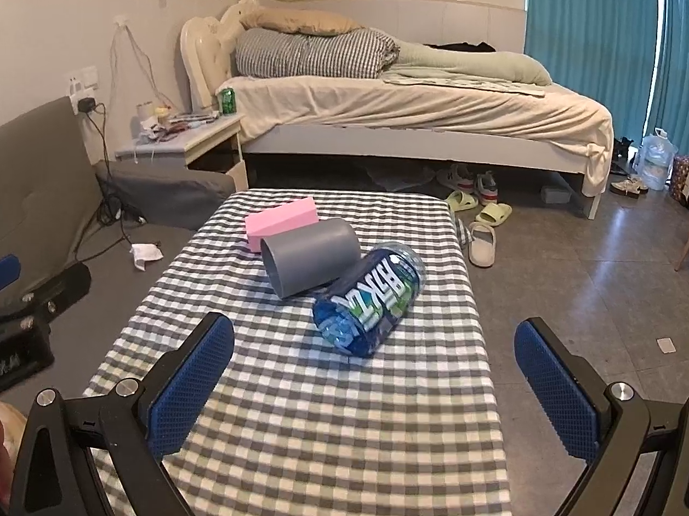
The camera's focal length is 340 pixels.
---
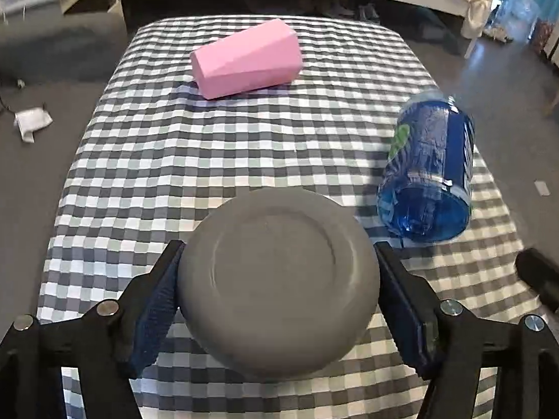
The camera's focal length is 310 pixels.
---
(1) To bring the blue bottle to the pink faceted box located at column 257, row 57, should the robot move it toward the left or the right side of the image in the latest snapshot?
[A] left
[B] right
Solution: [A] left
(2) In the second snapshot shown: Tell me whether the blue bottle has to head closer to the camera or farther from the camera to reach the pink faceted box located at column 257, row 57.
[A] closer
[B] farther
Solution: [B] farther
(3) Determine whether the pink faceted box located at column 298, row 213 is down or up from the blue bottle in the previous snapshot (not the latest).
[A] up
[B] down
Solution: [A] up
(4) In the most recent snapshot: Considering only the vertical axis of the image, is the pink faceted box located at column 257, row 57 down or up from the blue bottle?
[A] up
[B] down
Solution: [A] up
